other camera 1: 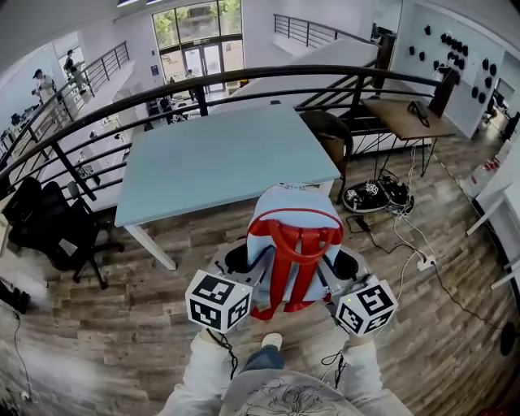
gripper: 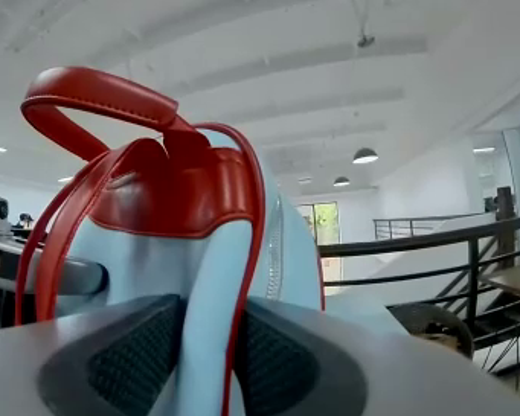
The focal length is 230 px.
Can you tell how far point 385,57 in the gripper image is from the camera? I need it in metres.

3.22

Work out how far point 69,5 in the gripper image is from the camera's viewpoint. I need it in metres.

1.17

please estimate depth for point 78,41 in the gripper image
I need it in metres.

1.81

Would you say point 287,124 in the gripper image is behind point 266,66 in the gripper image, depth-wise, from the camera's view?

Yep.

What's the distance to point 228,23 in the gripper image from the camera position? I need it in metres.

2.13

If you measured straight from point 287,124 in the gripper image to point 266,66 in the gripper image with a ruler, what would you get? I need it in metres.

1.96

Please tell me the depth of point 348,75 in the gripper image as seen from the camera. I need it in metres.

3.72

